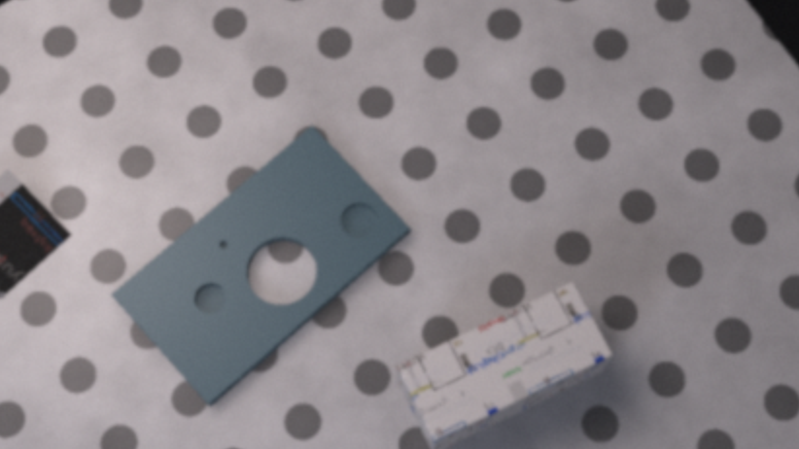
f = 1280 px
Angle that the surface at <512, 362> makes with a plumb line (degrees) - 90°
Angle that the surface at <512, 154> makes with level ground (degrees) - 0°
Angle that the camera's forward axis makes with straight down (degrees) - 17°
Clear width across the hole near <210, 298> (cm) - 2 centimetres
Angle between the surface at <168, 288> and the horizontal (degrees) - 0°
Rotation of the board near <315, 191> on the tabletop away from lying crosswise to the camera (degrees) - 42°
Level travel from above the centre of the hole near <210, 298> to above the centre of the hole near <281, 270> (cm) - 5 centimetres
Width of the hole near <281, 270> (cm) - 4 centimetres
